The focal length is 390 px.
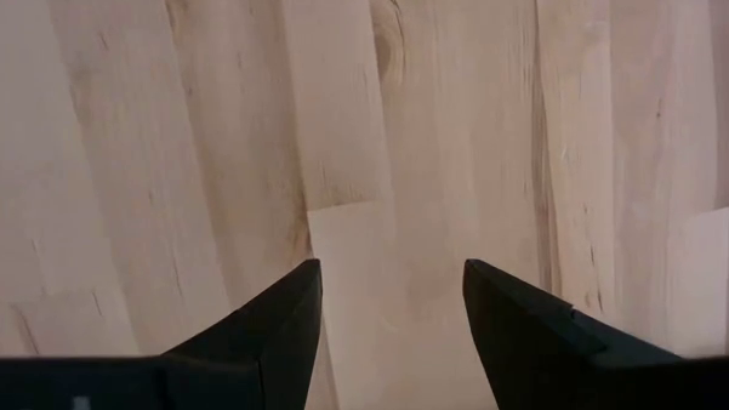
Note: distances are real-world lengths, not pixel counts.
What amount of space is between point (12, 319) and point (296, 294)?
7.14 inches

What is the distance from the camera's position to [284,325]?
0.221 ft

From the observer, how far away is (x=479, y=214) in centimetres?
22.2

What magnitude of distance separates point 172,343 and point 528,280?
201mm

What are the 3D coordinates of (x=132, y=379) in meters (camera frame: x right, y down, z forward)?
(-0.020, 0.015, 0.034)

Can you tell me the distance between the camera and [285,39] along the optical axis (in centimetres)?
18.6

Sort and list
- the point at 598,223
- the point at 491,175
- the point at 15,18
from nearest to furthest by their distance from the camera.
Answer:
the point at 15,18, the point at 491,175, the point at 598,223

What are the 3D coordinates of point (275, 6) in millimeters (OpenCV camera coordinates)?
(-41, -93, 183)

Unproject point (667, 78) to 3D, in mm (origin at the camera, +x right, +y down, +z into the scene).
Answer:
(183, -77, 237)

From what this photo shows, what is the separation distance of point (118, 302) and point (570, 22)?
278 millimetres

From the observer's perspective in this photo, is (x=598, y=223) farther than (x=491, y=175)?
Yes

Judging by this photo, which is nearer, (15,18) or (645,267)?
(15,18)

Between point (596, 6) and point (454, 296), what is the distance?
0.182m

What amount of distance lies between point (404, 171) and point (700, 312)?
239 millimetres

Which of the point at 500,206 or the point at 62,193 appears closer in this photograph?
the point at 62,193

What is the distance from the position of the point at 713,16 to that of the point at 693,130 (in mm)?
68

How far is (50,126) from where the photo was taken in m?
0.170

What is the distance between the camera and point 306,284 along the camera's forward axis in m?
0.085

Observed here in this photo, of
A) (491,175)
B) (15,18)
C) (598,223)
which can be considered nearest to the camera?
(15,18)

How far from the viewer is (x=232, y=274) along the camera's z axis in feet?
0.645

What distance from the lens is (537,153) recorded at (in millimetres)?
224

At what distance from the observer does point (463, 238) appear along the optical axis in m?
0.222

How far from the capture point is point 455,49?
0.204 meters
